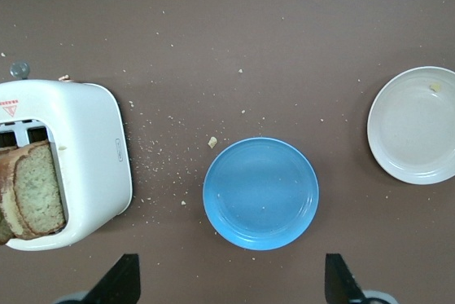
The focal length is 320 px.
Q1. To tow the white toaster toward the nearer side edge of the picture, do you pull it right?
A1. No

Q2. If the photo were mistakenly rotated 180 degrees and then flipped top-to-bottom, which side of centre would the white toaster be on, left or right?
A2. Right

